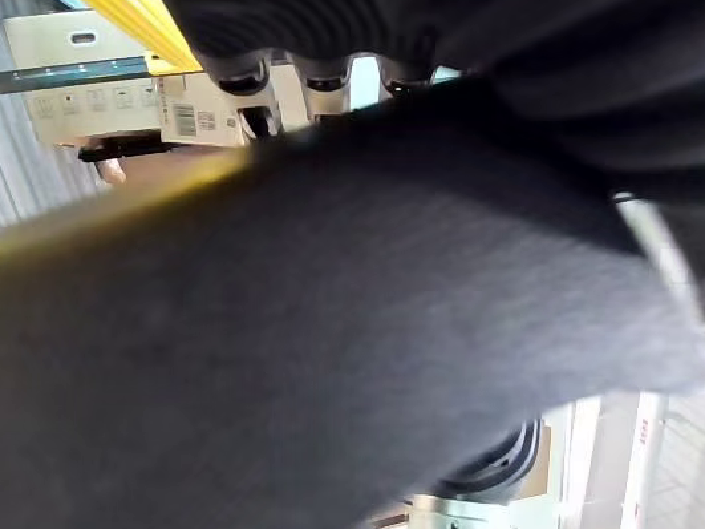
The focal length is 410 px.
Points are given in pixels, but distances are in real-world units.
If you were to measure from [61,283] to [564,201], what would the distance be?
80mm

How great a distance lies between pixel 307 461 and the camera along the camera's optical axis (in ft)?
0.191

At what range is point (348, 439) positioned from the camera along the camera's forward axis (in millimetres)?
60

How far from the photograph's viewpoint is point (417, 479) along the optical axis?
0.059m

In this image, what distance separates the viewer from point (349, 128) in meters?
0.075

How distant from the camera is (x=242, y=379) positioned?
0.061 metres

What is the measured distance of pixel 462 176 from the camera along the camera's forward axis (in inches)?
2.70

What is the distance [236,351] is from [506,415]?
4.4 cm

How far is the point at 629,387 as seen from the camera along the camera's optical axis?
70mm

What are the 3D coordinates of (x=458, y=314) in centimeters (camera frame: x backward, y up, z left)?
(-6.7, -0.8, -1.7)

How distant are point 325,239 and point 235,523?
44 mm

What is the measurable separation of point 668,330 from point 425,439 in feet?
0.156

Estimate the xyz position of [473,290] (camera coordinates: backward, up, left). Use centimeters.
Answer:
(-6.6, -0.4, -1.9)

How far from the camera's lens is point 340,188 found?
0.232 ft

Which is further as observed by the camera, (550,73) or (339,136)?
(339,136)

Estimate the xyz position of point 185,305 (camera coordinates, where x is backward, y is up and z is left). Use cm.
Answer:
(-6.4, -0.6, 2.6)

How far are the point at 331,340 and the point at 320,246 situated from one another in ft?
0.051

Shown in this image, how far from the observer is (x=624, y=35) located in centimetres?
4.7
